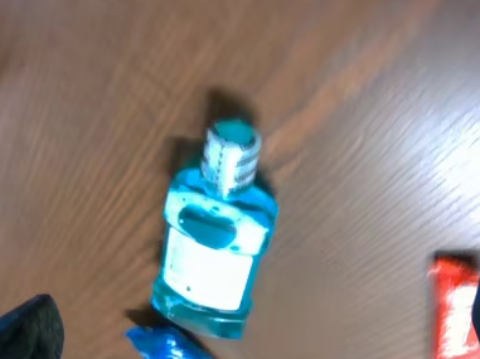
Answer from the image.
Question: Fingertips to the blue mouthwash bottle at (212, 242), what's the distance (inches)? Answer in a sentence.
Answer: The gap between the jaw tips and the blue mouthwash bottle at (212, 242) is about 6.6 in.

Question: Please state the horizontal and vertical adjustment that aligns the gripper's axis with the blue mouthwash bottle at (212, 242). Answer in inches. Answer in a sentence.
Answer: Aligning the claw with the blue mouthwash bottle at (212, 242) in the end effector's frame takes 1.1 in to the left and 3.1 in down.

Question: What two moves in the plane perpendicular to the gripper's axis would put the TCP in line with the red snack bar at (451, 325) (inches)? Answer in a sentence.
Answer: To center the red snack bar at (451, 325) on the tool axis, the gripper moves 5.1 in to the right and 5.2 in down.

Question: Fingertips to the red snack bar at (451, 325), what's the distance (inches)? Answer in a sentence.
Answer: The gap between the jaw tips and the red snack bar at (451, 325) is about 8.9 in.

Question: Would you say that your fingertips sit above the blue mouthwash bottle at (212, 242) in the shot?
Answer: No.

